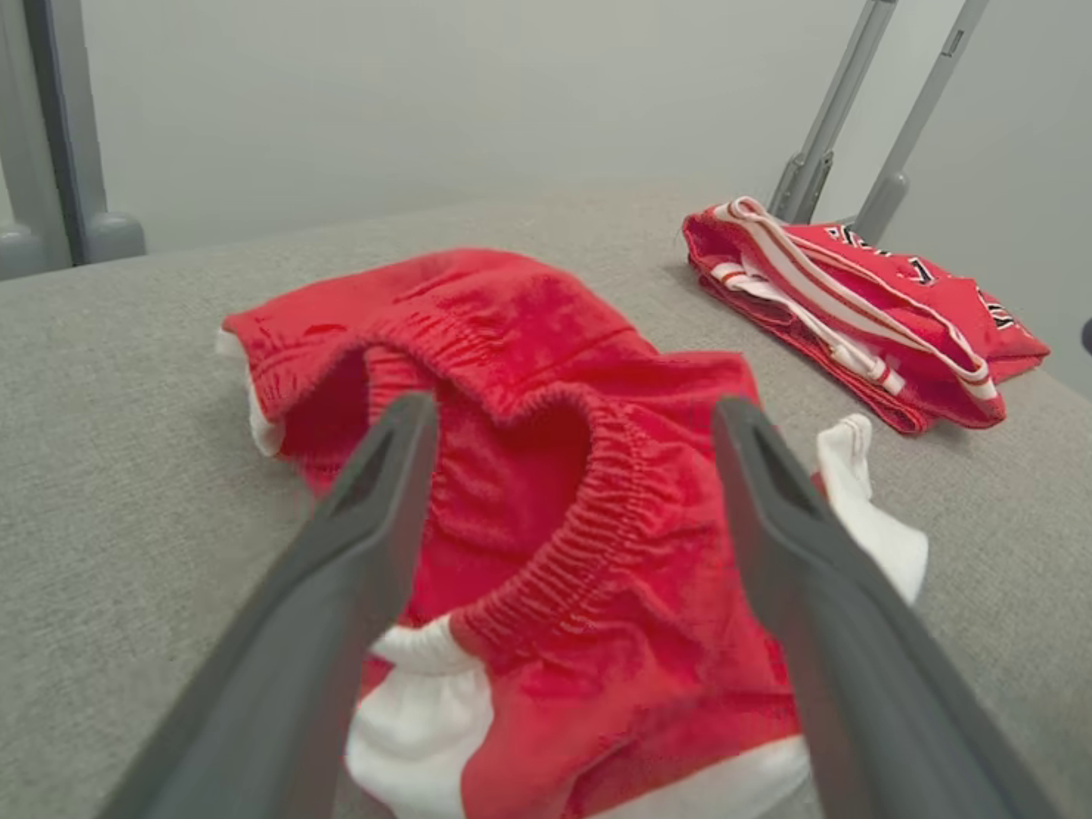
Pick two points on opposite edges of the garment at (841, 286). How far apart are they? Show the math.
True size ≈ 17.1 cm
Edge pixels: (728, 202), (1004, 407)
Size in pixels = √((1004 − 728)² + (407 − 202)²) = 344 px
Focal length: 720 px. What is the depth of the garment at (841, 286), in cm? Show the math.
Distance = focal length × true size ÷ size in pixels = 720 × 17.1 ÷ 344 = 35.8 cm
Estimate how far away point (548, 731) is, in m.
0.14
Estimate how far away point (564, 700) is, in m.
0.15
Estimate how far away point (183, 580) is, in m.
0.20
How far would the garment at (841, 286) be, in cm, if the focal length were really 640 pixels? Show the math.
Distance = focal length × true size ÷ size in pixels = 640 × 17.1 ÷ 344 = 31.8 cm
